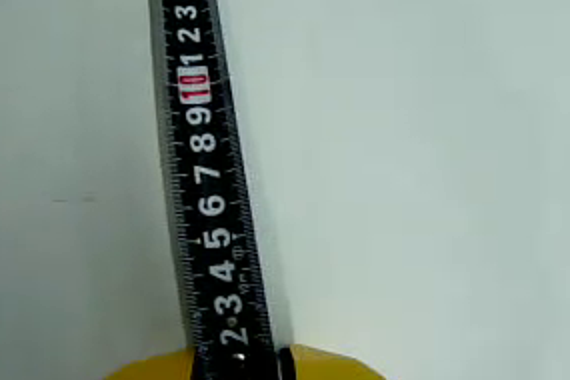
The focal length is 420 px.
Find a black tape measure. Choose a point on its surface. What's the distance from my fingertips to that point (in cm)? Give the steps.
Where the fingertips would meet: at (260, 343), depth ≈ 12.5 cm
Black tape measure: at (213, 237), depth ≈ 11.4 cm
Forward = object depth − fingertip depth = 11.4 − 12.5 = -1.1 cm
Right of the fingertips ≈ -1.4 cm
Down from the fingertips ≈ -3.8 cm
Total distance = √(forward² + right² + down²) = √((-1.1)² + (-1.4)² + (-3.8)²) = 4.2 cm
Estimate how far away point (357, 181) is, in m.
0.141
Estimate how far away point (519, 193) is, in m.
0.139
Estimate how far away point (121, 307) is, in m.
0.131
